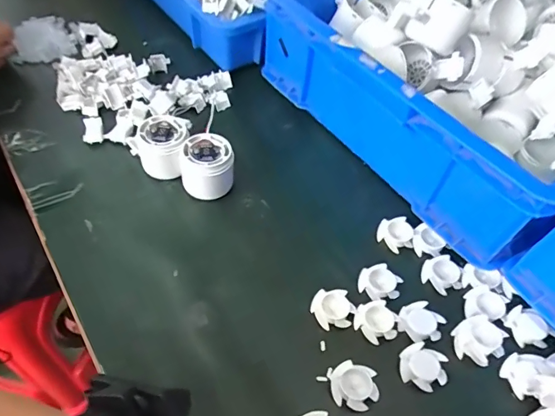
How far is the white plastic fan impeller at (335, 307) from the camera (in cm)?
41.5
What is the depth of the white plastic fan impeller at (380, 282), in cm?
43.2
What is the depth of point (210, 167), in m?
0.457
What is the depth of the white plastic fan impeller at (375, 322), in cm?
40.7
